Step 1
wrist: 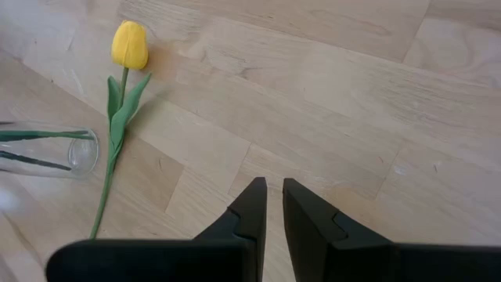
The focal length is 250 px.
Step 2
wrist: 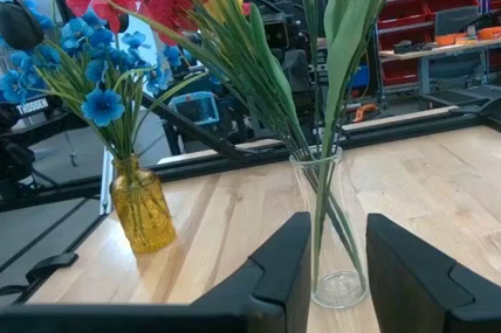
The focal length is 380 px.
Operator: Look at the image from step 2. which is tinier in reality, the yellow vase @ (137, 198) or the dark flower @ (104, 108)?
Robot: the dark flower
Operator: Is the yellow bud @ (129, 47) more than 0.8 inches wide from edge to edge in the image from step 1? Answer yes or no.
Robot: yes
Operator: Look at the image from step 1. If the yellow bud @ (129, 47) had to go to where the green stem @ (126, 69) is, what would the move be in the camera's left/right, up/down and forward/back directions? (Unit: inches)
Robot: left 0.6 inches, down 0.6 inches, forward 0.9 inches
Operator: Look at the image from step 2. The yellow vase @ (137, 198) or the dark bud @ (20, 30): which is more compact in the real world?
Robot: the dark bud
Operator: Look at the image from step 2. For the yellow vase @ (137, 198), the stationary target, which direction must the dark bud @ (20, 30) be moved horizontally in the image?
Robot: right
